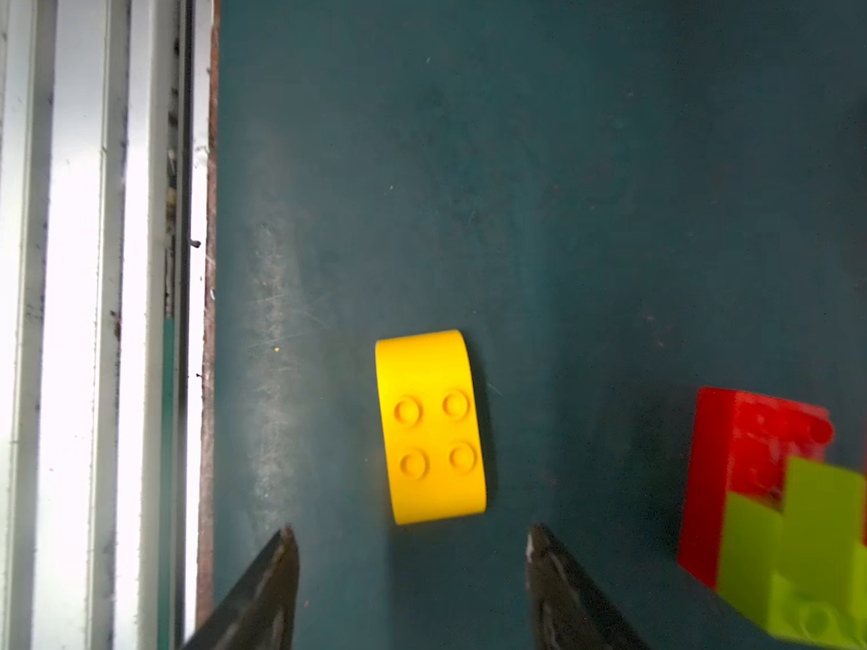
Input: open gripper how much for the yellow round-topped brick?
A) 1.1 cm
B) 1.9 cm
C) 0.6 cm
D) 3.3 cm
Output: D
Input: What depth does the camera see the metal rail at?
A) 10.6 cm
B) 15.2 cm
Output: B
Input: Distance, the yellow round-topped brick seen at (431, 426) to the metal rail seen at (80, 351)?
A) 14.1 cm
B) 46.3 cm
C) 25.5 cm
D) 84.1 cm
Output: A
